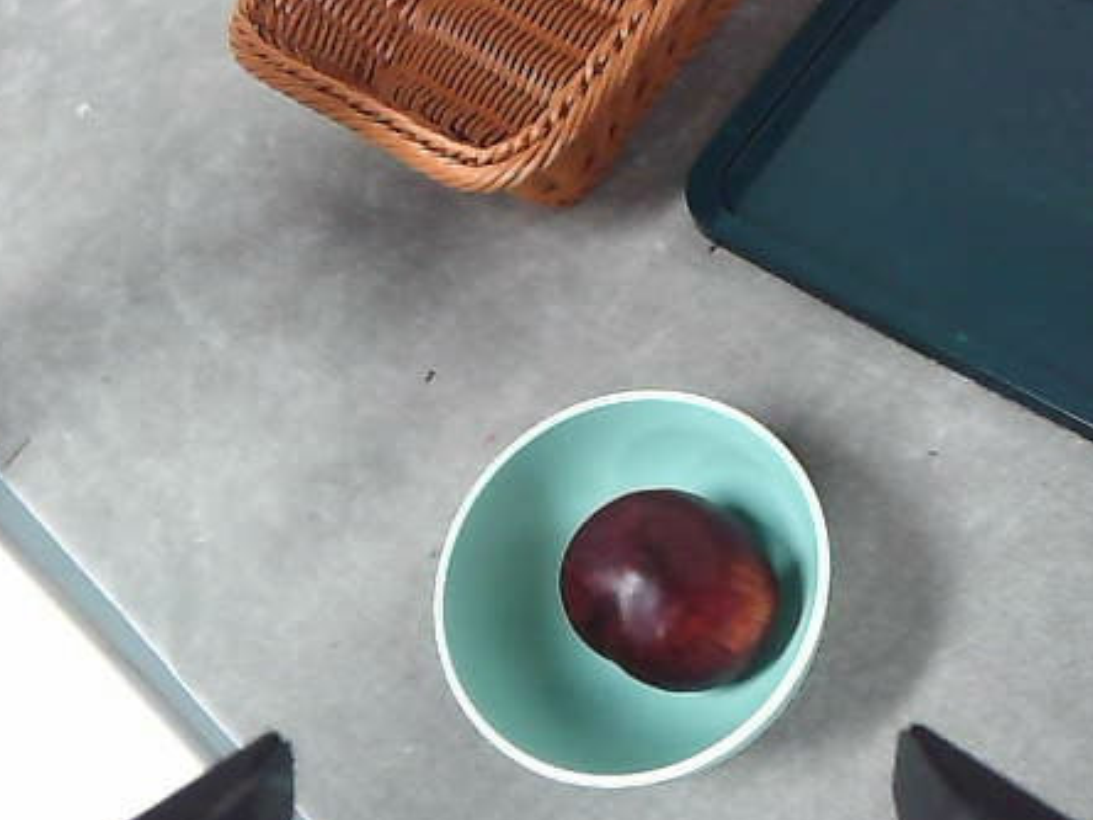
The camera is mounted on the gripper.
the plum grasp width ... 0.065m.
